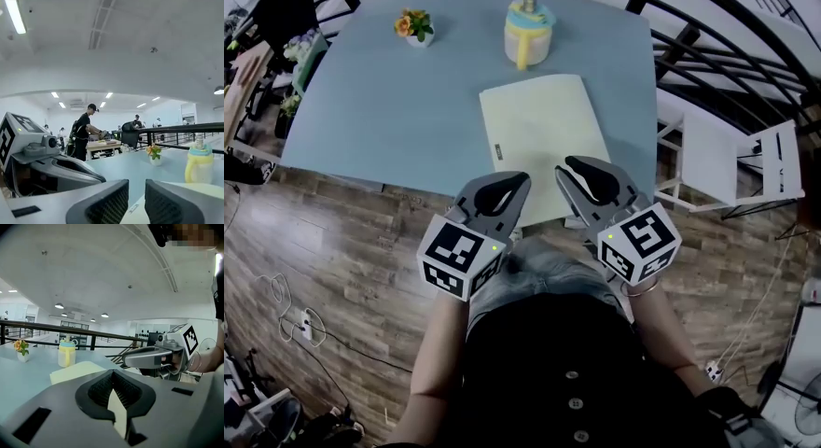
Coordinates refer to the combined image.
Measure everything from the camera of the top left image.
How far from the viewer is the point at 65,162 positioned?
0.535 ft

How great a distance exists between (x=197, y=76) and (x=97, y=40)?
4.10 m

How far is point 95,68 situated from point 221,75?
5.04 meters

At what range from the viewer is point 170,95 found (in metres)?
3.42

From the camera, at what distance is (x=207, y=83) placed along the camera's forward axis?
3.48m

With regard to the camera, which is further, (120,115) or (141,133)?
(120,115)

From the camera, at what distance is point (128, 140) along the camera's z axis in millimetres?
1545

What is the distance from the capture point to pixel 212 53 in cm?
226.3

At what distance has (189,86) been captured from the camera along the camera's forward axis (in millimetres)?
3546

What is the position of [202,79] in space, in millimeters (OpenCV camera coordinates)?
(3900, -1672, 3433)

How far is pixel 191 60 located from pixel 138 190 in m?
4.32

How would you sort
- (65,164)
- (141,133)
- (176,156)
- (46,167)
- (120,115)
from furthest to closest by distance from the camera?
(120,115), (141,133), (176,156), (65,164), (46,167)

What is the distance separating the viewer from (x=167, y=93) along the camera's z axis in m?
3.39

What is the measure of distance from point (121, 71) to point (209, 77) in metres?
3.88

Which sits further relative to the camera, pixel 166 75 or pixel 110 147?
pixel 166 75

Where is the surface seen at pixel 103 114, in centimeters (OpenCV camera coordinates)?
(-50.5, 11.1, 597.0)

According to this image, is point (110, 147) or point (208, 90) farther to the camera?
point (208, 90)

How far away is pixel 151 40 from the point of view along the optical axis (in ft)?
8.62

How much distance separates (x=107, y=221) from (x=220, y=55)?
15.431 ft

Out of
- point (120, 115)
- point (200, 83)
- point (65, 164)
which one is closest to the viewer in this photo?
point (65, 164)

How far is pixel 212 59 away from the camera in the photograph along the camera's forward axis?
246.0cm

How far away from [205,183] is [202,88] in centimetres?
546.3

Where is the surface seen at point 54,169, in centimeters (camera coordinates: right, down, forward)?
(-8.0, 7.1, 12.0)
